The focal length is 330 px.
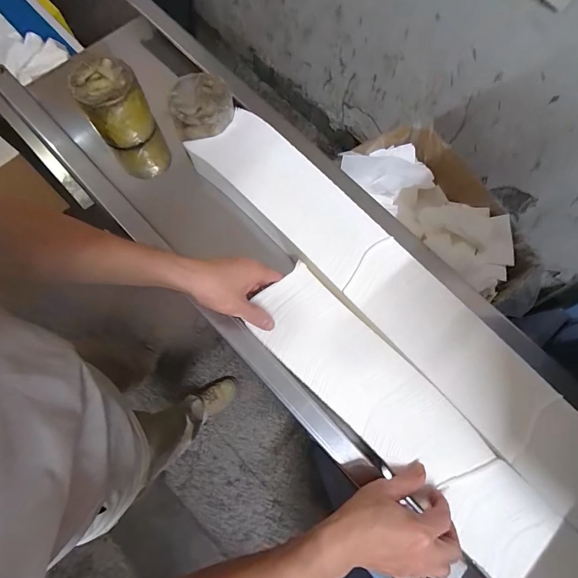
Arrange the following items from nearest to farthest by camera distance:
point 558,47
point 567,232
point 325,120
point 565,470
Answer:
point 565,470 < point 558,47 < point 567,232 < point 325,120

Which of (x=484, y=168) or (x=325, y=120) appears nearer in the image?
(x=484, y=168)

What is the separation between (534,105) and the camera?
86.3 cm

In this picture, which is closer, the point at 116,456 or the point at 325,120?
the point at 116,456

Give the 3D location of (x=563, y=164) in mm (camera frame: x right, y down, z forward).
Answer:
(773, -350, 931)

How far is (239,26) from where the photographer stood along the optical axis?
1.58 m

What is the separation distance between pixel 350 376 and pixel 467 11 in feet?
3.30

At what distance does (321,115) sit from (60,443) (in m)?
1.58

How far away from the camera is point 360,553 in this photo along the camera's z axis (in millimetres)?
330

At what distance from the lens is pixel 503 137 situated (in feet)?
3.24

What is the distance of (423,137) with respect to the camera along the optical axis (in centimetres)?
75.9

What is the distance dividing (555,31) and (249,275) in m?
0.92

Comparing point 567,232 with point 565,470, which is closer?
point 565,470

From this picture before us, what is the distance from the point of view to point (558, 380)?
44.5 cm

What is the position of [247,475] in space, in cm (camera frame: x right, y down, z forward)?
(-14.9, 67.2, 118.9)

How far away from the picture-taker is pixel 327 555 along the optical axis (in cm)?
32.5

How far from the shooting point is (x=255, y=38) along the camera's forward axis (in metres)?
1.54

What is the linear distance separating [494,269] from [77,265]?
760 millimetres

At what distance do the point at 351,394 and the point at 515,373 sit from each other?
0.709ft

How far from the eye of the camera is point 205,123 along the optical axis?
489 mm

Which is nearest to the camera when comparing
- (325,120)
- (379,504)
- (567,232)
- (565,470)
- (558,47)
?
(379,504)

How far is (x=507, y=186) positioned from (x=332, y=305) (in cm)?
98.3

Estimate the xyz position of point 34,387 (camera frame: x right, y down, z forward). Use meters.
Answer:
(-0.245, 0.095, 0.319)
